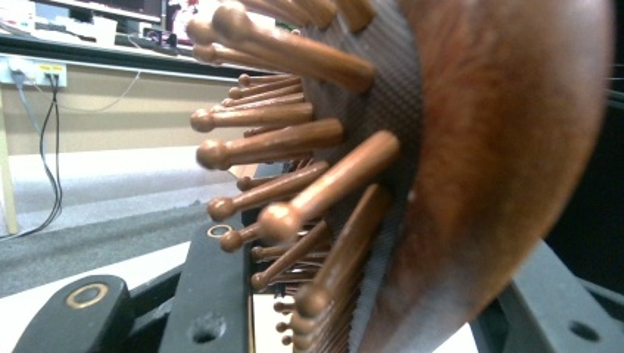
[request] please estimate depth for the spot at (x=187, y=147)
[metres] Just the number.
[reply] 1.64
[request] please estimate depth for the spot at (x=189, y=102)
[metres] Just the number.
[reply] 1.50
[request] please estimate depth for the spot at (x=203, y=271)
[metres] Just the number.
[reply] 0.07
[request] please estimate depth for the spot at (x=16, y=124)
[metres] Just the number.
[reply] 1.11
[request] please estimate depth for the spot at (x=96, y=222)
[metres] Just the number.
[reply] 1.43
